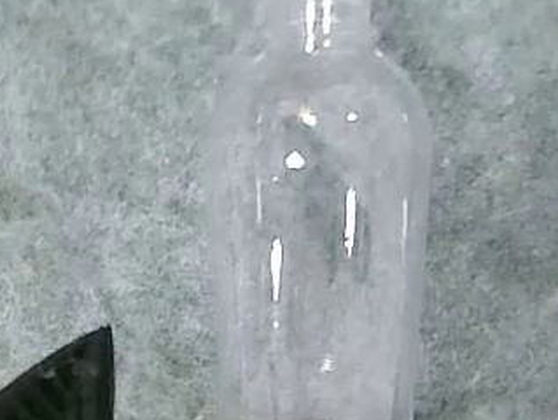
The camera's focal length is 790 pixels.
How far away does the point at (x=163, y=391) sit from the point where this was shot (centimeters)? 19.5 cm
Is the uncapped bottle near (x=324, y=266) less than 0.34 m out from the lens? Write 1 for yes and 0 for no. 1
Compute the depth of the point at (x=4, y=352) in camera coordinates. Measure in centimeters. 18.6 cm
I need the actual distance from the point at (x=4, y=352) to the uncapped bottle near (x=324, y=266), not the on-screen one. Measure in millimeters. 80 mm
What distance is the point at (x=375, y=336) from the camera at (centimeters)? 19.8 cm
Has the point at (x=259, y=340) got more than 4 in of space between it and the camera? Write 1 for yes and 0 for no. 1
